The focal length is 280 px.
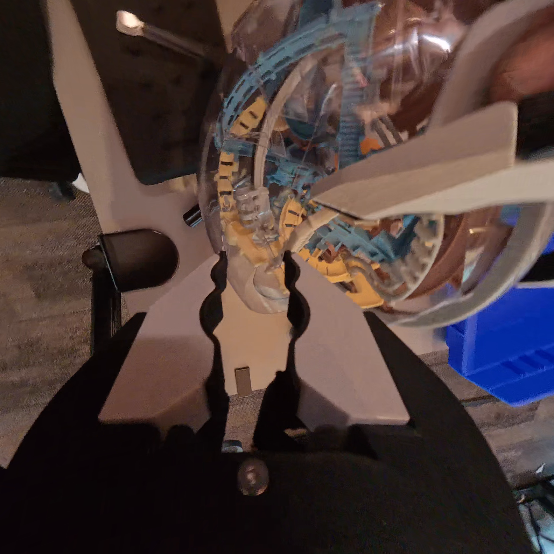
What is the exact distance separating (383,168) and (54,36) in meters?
0.276

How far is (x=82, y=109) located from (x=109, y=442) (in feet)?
0.896

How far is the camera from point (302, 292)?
0.103 m

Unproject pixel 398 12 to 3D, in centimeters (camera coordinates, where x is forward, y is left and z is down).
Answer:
(10.7, -4.3, -9.5)

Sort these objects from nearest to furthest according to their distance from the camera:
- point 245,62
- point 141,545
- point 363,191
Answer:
point 141,545
point 363,191
point 245,62

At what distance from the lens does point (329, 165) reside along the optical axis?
127mm

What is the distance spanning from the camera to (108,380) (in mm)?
67

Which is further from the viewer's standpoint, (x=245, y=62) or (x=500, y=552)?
(x=245, y=62)

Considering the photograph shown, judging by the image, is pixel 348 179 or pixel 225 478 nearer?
pixel 225 478

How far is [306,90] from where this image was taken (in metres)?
0.118

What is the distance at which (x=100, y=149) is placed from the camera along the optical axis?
0.236 meters

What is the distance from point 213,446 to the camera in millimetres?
257

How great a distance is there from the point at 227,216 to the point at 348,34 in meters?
0.088

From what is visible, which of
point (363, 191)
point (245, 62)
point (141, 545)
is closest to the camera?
point (141, 545)

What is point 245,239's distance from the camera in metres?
0.151

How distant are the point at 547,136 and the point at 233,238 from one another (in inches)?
4.72

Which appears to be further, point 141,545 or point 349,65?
point 349,65

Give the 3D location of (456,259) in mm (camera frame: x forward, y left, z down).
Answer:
(134, -80, -8)

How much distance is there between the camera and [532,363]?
36.9 centimetres

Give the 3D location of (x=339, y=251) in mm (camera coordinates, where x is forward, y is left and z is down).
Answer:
(147, -31, -13)

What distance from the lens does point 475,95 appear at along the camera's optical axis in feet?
0.277

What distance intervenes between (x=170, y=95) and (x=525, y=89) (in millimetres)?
227

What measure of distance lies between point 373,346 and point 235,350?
0.279 m
